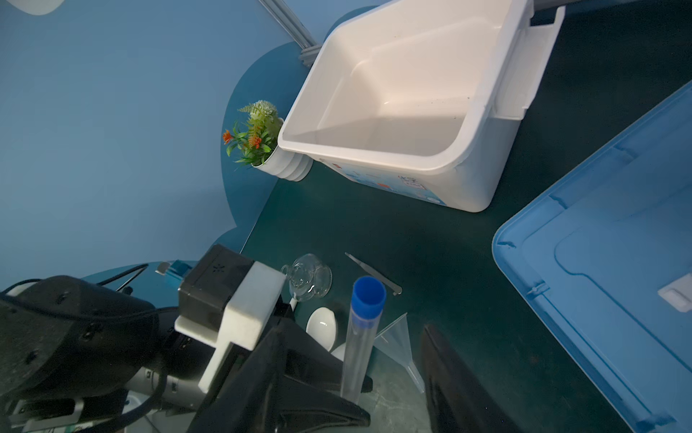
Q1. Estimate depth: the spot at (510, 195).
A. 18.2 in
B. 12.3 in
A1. B

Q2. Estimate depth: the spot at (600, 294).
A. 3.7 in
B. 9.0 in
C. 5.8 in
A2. B

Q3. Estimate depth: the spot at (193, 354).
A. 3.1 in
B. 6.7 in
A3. B

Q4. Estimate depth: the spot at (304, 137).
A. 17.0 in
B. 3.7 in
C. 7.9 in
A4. A

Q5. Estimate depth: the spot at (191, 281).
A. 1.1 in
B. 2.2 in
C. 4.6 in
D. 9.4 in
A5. C

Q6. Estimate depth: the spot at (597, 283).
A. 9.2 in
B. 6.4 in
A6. A

